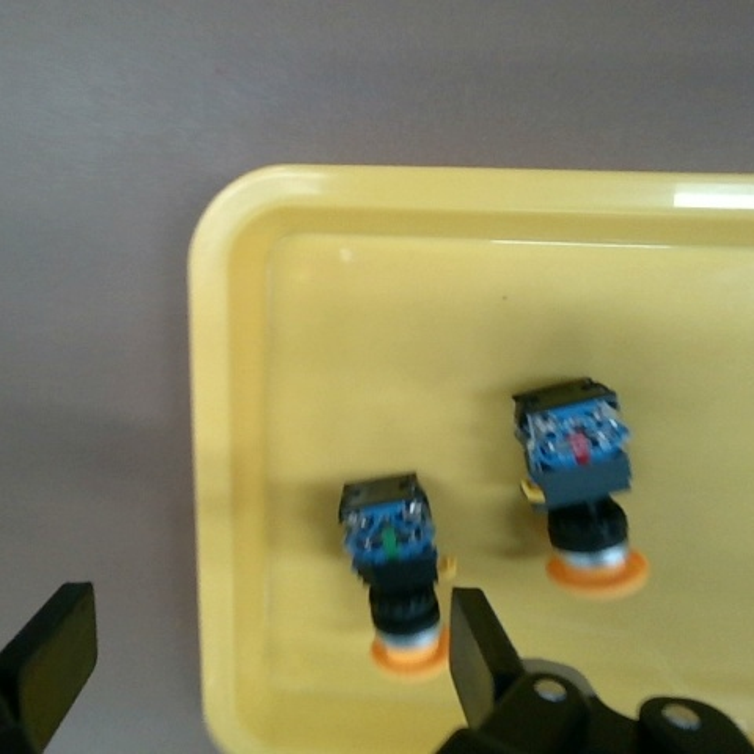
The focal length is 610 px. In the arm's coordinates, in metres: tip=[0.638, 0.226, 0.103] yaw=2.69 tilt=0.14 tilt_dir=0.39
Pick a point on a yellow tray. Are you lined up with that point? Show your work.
Yellow tray: pixel (379, 305)
Spot straight below the gripper: (312, 465)
Offset right in the image: about 0.029 m
Offset up in the image: about 0.069 m
Image right, in the arm's axes = (cos(yaw), sin(yaw)) = (cos(2.69), sin(2.69)) = (-0.900, 0.436)
Image up, in the arm's axes = (-sin(yaw), cos(yaw)) = (-0.436, -0.900)
Move = offset right * image right + offset up * image up = 0.029 * (-0.900, 0.436) + 0.069 * (-0.436, -0.900) = (-0.056, -0.049) m
Target = tip + move = (0.638, 0.226) + (-0.056, -0.049) = (0.582, 0.177) m
Distance to move = sqrt((-0.056)^2 + (-0.049)^2) = 0.074 m
Lined up (within 0.02 m)? 0.074 >= 0.02, so no
